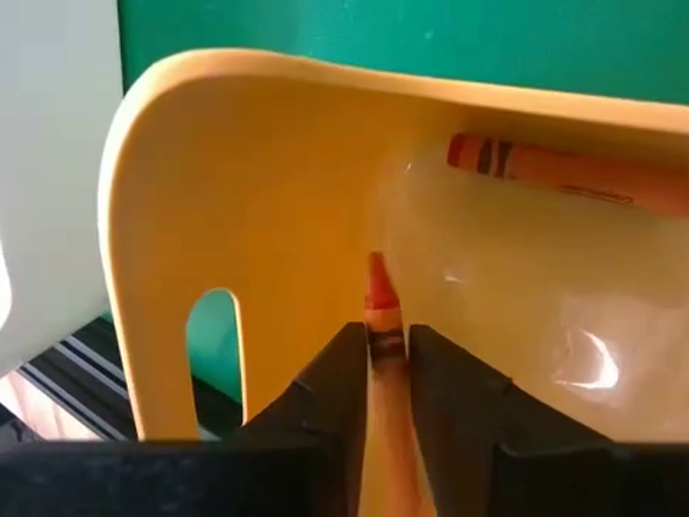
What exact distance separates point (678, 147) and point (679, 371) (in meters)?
0.057

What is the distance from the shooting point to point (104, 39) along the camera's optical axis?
16.4 cm

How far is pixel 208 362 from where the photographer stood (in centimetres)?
21.9

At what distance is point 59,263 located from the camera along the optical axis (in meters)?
0.181

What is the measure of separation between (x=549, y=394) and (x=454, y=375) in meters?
0.068

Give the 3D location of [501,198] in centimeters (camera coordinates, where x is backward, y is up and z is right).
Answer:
(-12.1, 1.5, 4.1)

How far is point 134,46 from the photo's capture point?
0.559 ft

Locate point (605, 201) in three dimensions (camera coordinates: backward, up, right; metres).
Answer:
(-0.109, 0.013, 0.061)

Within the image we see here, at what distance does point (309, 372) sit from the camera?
0.256 ft

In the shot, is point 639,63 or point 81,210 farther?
point 81,210

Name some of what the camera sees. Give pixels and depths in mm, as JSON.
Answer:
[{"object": "orange crayon", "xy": [382, 310], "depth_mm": 98}, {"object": "tan tray", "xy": [241, 187], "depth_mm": 92}]

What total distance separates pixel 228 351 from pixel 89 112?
0.362ft

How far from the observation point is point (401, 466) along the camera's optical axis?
0.099m

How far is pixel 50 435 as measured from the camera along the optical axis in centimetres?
39.2

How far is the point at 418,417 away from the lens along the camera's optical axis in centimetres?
9.4

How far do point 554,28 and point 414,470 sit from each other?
0.101 meters

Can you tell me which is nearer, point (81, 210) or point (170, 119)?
point (170, 119)

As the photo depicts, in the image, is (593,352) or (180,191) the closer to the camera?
(180,191)
